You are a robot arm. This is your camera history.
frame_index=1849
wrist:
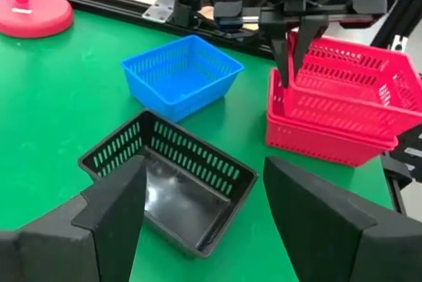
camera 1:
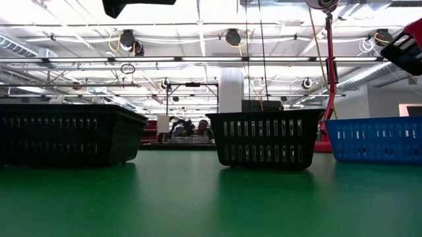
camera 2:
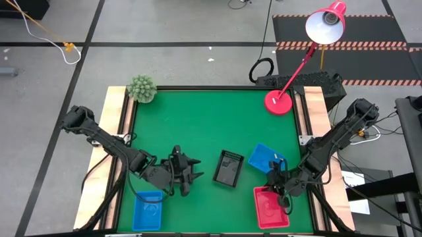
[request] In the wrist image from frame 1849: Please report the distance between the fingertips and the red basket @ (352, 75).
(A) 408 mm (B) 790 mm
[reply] A
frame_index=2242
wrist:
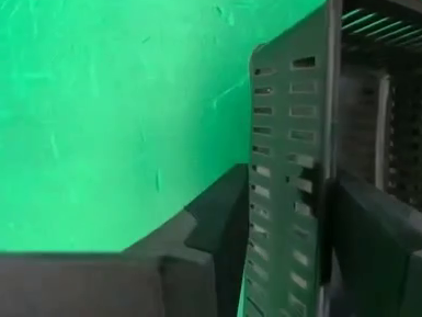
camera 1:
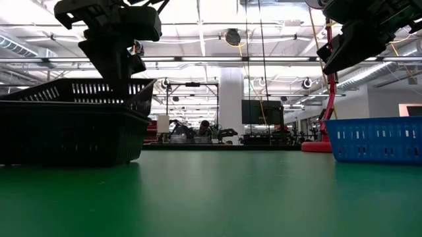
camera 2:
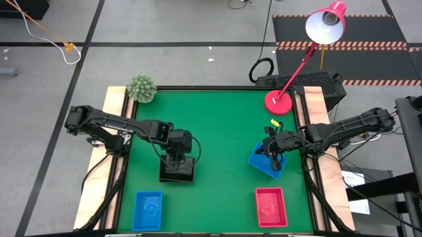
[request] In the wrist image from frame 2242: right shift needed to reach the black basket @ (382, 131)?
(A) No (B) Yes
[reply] B
